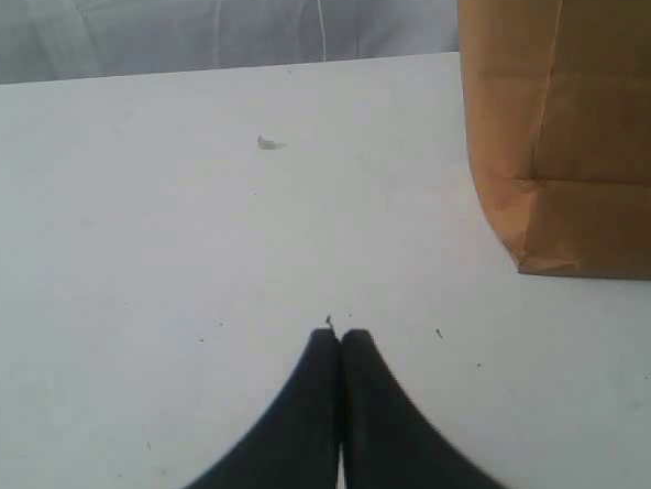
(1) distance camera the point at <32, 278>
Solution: About 40.9 centimetres.
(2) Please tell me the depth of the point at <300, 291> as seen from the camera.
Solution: About 37.8 centimetres.
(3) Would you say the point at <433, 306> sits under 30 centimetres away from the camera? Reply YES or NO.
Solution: NO.
